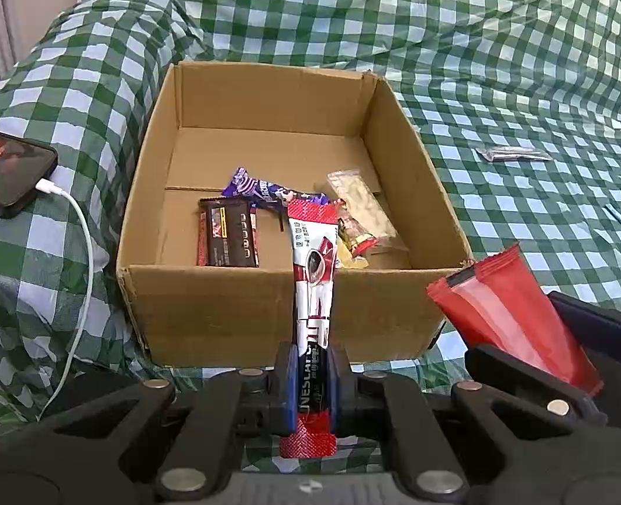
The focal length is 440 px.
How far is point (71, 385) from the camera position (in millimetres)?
323

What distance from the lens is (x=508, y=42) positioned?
0.775 meters

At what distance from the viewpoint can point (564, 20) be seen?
0.750 m

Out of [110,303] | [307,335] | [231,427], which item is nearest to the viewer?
[231,427]

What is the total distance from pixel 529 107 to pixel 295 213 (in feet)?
2.861

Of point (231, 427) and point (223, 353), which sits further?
point (223, 353)

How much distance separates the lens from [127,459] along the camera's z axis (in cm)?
6.7

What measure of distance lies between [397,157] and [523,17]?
0.572 meters

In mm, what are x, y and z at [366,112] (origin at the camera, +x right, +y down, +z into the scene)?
(78, -197, 588)

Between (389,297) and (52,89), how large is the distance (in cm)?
39.0

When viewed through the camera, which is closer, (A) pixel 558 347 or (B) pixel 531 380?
(B) pixel 531 380

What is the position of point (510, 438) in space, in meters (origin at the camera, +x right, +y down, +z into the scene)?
(0.035, 0.033, 0.066)

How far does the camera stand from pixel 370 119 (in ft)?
1.934

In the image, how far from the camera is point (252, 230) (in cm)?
44.1

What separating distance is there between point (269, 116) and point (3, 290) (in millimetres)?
427

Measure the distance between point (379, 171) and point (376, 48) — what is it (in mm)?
337

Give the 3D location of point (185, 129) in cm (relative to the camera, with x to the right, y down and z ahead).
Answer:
(-17.3, -17.0, 57.0)

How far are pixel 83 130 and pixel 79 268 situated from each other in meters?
0.151

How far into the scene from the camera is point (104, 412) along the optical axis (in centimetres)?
8.4

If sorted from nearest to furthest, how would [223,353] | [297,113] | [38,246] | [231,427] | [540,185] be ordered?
[231,427], [38,246], [223,353], [297,113], [540,185]

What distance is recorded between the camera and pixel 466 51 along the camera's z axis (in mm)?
780

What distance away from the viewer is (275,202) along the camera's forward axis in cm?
47.9

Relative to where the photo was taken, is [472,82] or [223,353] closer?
[223,353]
